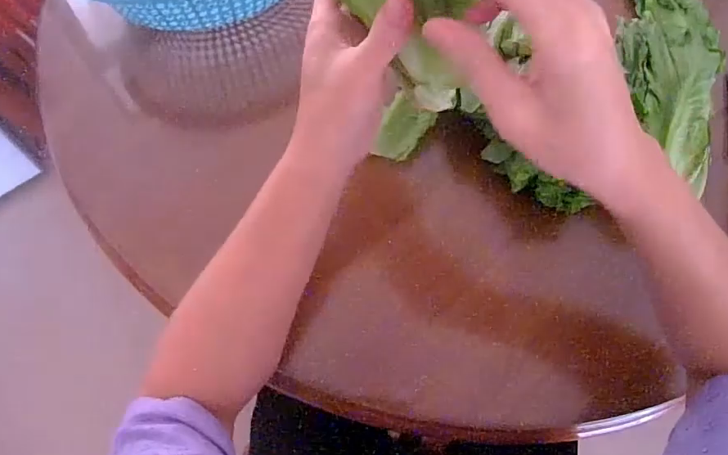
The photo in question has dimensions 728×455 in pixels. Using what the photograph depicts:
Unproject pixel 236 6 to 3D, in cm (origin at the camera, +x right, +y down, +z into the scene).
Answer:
(-11.9, -21.1, 43.6)

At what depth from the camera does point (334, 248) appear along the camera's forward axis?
430 millimetres

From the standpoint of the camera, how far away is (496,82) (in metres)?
0.211

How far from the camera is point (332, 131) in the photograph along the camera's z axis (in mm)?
299

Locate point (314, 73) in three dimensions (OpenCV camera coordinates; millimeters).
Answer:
(-29, -93, 292)

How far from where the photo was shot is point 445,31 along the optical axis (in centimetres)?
21.3

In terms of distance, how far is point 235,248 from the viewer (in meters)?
0.316

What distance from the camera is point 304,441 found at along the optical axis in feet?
1.779

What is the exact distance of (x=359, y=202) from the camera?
1.411 feet

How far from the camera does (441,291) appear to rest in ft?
1.433

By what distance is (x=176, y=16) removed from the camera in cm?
42.2

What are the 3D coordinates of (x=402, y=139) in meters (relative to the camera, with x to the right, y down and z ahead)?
(0.034, -0.075, 0.424)
